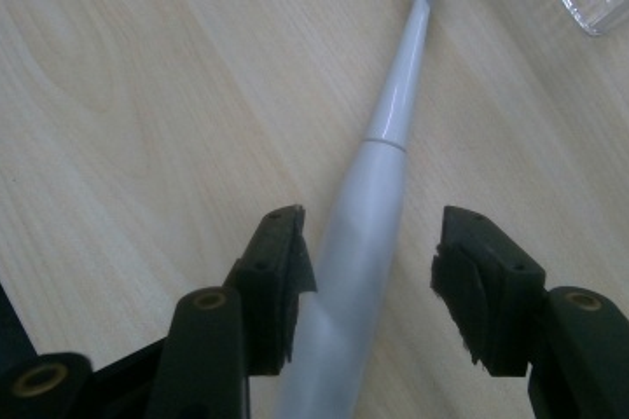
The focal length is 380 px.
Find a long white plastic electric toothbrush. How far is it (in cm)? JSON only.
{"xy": [322, 377], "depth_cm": 9.5}
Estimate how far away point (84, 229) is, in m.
0.140
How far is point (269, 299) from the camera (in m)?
0.069
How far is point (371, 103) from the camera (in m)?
0.147
